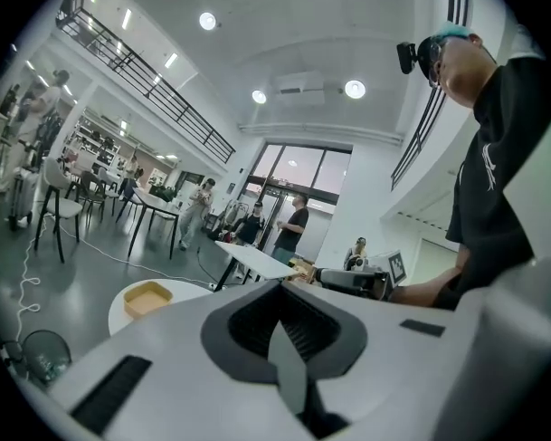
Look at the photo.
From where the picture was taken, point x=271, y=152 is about 5009mm away.
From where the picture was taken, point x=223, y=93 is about 3665mm away.
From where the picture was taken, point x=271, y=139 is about 4915mm away.
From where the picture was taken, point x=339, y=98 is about 2748mm away.
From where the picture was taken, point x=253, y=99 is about 3778mm away.
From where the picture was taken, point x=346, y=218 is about 3083mm away.
